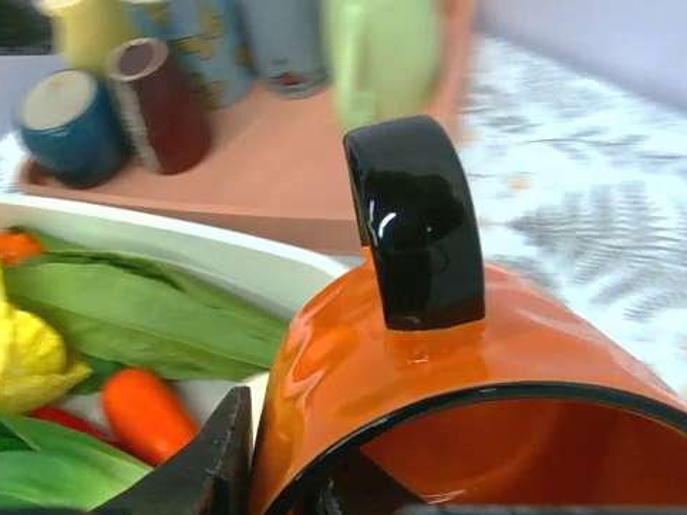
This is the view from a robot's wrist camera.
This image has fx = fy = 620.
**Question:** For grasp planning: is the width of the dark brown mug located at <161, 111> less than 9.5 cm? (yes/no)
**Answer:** yes

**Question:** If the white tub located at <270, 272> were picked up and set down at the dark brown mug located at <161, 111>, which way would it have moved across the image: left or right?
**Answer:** left

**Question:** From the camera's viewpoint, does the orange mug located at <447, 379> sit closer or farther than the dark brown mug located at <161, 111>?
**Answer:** closer

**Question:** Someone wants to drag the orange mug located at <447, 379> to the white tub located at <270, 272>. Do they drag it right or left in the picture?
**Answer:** left

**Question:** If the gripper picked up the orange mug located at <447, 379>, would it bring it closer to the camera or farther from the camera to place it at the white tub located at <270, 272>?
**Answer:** farther

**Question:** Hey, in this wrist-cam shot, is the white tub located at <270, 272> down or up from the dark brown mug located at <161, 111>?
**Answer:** down

